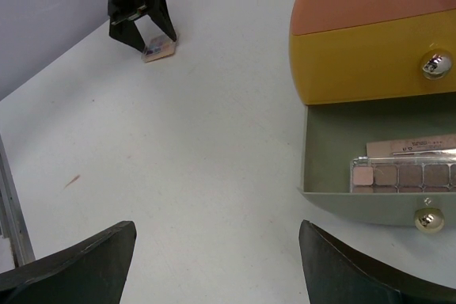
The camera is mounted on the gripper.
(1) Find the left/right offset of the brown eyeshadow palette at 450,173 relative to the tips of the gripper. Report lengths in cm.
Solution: 20.7 centimetres right
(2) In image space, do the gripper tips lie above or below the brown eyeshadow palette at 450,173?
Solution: below
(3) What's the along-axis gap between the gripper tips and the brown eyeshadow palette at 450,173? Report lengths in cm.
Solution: 11.2 centimetres
